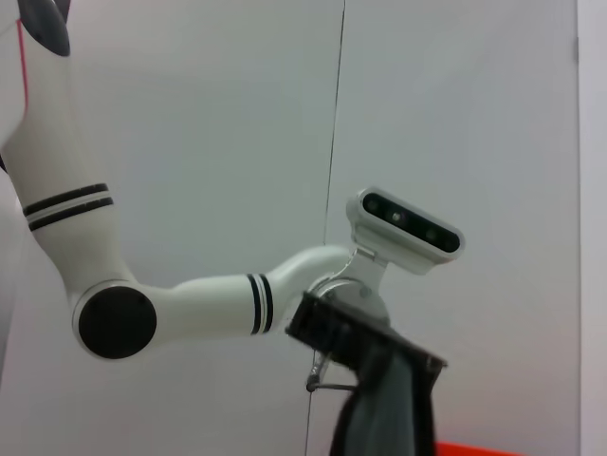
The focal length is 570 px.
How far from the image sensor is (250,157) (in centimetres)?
84.6

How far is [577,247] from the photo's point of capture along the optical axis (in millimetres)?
870

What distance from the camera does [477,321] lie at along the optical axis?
837 millimetres

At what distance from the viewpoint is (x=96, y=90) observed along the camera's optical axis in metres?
0.827

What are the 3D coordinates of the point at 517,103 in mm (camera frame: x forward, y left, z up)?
(918, -329, 201)

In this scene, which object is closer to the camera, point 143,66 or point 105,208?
point 105,208

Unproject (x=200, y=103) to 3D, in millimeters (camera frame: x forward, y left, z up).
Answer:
(849, 161, 187)

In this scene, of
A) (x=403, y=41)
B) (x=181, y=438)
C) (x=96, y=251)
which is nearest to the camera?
(x=96, y=251)

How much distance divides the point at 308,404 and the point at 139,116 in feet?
1.552

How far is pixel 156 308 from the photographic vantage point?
48.1 cm

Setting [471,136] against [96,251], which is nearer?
[96,251]

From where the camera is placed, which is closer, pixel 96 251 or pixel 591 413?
pixel 96 251

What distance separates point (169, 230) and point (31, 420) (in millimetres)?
295

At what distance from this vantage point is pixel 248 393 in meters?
0.788

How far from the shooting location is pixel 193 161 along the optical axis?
0.832m

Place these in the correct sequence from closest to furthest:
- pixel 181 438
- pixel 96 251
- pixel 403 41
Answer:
1. pixel 96 251
2. pixel 181 438
3. pixel 403 41

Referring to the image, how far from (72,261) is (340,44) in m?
0.586

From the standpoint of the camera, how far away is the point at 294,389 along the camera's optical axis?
2.616ft

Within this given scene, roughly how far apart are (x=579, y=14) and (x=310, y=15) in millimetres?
469

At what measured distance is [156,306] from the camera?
0.480 meters

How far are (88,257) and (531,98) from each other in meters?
0.737

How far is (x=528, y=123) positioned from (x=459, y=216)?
0.637 feet

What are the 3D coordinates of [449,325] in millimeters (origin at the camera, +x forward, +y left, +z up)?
(833, -201, -138)
